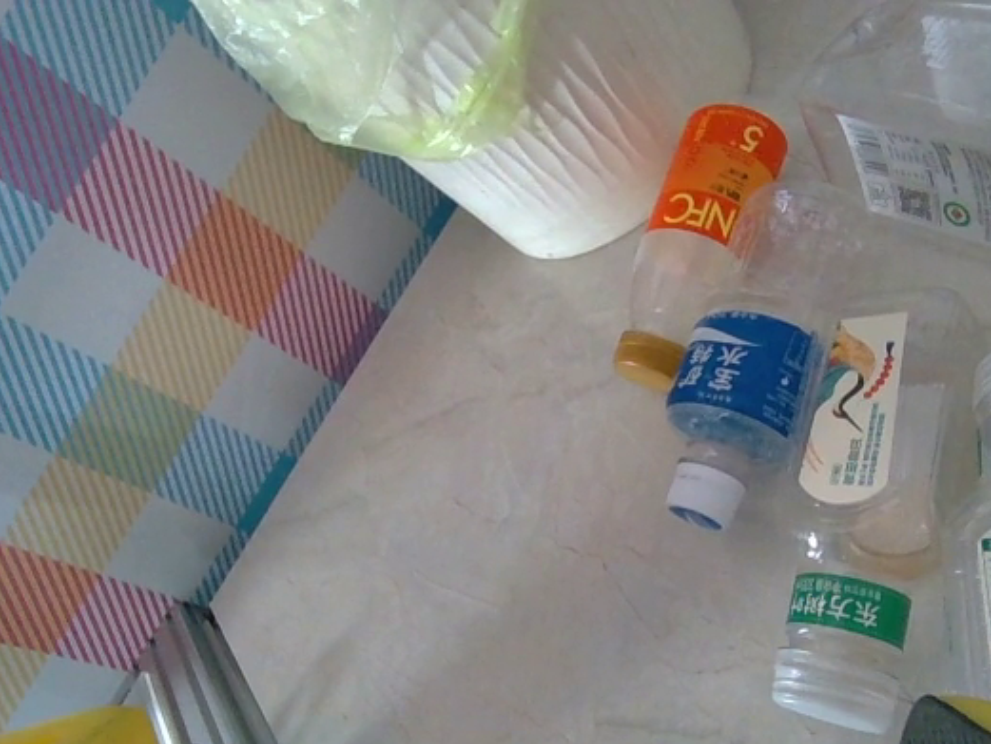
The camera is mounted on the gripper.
If this photo were printed on thin paper, held up to a light and viewed from the back, on which side would the blue-labelled bottle seen at x=752, y=360 be: left or right?
left
If objects in the photo were listed from top to bottom, which of the blue-labelled bottle seen at x=752, y=360 or the taller bottle seen at x=731, y=151 would come earlier?
the taller bottle
